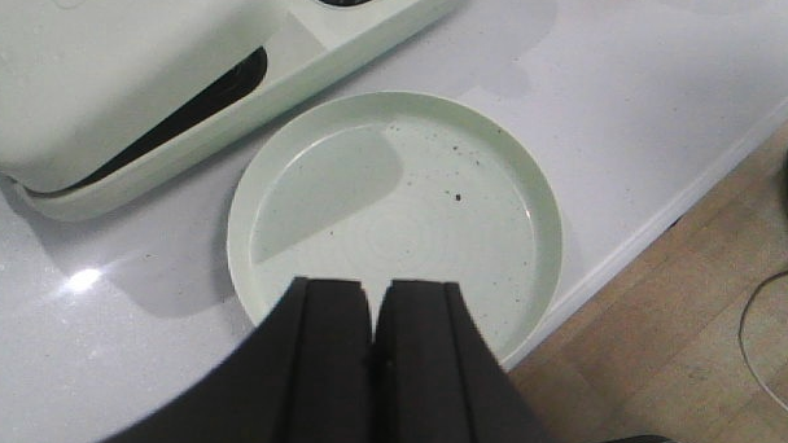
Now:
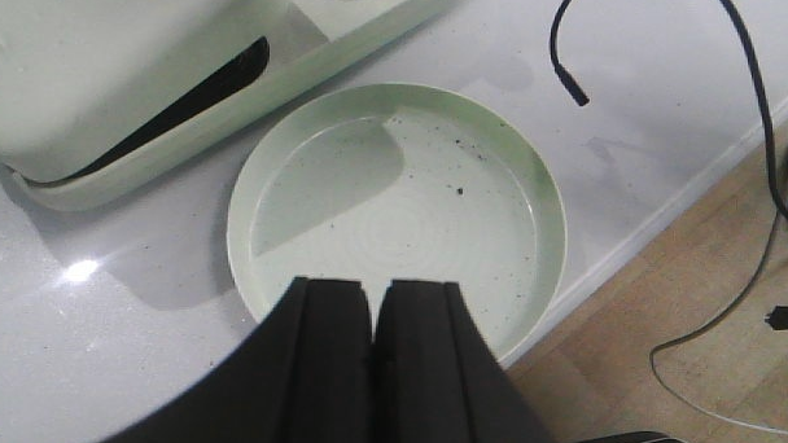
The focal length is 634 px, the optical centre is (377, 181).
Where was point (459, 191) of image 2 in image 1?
[457, 197]
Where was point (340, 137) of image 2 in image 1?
[338, 145]
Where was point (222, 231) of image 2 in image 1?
[222, 239]
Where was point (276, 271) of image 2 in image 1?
[276, 278]
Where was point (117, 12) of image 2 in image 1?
[117, 24]
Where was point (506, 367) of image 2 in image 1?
[507, 370]
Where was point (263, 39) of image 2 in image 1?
[261, 49]
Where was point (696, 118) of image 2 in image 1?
[692, 123]
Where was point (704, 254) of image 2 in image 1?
[706, 258]
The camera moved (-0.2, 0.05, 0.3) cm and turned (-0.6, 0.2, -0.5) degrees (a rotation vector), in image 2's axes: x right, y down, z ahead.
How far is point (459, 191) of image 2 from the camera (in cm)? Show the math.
Same point in image 1: (457, 197)
Lens distortion: small
Without the rotation = (457, 197) rotated by (0.6, -0.2, 0.5) degrees = (455, 191)
Parallax in x = 455 - 459 = -4 px, too small to triangulate
Estimated depth ≈ 37.6 cm
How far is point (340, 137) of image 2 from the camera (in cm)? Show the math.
Same point in image 1: (338, 145)
Lens distortion: small
Without the rotation = (338, 145) rotated by (0.6, -0.2, 0.5) degrees = (336, 138)
Parallax in x = 336 - 340 = -4 px, too small to triangulate
Estimated depth ≈ 39.1 cm
